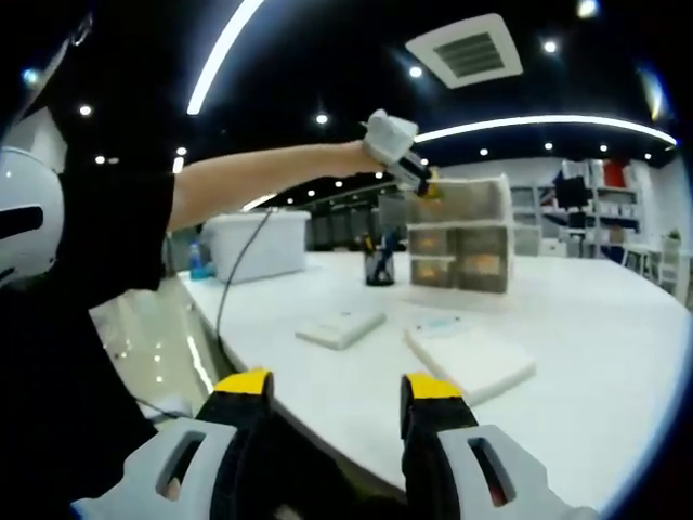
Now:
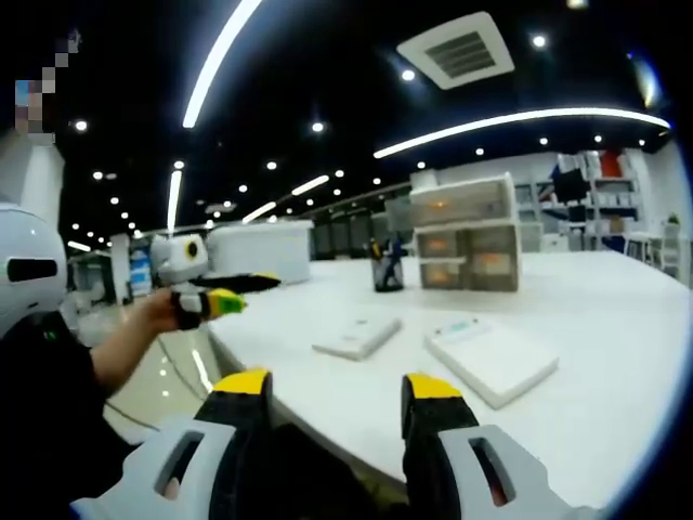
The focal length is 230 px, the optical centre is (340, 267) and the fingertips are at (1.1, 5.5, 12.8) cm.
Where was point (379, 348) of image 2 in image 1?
[360, 339]
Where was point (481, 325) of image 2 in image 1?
[463, 323]
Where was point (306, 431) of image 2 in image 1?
[289, 421]
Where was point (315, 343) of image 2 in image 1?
[298, 331]
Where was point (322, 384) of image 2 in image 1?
[301, 370]
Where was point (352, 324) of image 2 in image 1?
[336, 315]
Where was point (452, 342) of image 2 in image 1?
[431, 338]
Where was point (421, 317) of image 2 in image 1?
[405, 313]
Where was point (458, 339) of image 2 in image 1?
[438, 336]
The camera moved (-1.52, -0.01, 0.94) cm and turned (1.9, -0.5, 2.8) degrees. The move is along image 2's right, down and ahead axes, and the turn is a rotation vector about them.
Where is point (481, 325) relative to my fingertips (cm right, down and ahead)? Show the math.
Same point in image 1: (463, 323)
Lens distortion: too large to triangulate
Depth ≈ 23.5 cm
Right of the camera ≈ 17.2 cm
Down from the camera ≈ 7.0 cm
From the fingertips = (right, down, depth) − fingertips = (17.2, 7.0, 23.5) − (1.1, 5.5, 12.8) = (16.1, 1.5, 10.7) cm
Is that point where the fingertips would close? no
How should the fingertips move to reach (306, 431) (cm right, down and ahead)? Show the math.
Same point in image 1: (289, 421)
Lens distortion: too large to triangulate
Depth ≈ 15.3 cm
Right of the camera ≈ -2.7 cm
Down from the camera ≈ 13.5 cm
From the fingertips = (right, down, depth) − fingertips = (-2.7, 13.5, 15.3) − (1.1, 5.5, 12.8) = (-3.8, 8.0, 2.5) cm
Is that point where the fingertips would close? no
